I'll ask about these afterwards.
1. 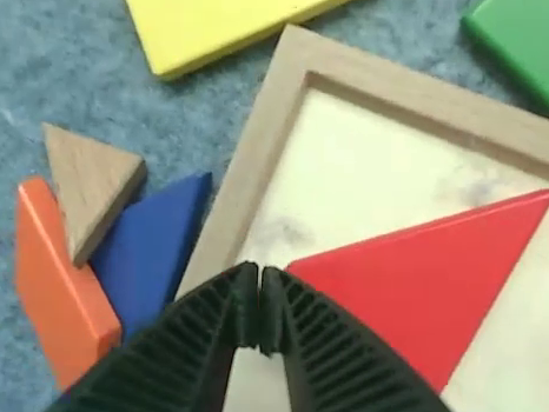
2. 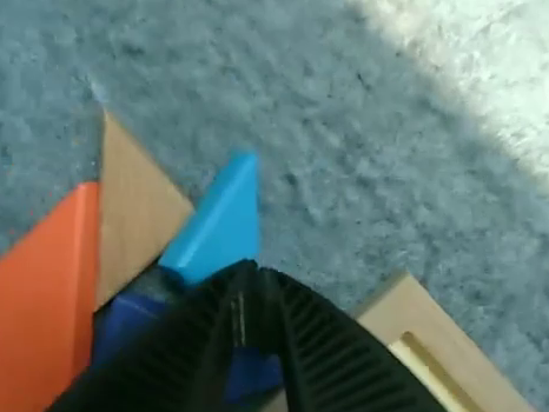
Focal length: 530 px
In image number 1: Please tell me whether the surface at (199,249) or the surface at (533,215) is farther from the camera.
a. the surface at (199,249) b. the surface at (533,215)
a.
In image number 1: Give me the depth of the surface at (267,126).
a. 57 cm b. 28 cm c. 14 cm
c.
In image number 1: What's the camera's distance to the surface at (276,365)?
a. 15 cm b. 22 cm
a.
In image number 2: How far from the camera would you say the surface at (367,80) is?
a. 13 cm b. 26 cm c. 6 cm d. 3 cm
a.
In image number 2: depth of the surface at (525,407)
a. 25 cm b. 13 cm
b.
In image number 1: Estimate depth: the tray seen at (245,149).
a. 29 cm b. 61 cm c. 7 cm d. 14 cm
d.
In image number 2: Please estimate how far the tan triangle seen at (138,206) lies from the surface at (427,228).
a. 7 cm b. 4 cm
a.
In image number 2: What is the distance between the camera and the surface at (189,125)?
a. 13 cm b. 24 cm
a.
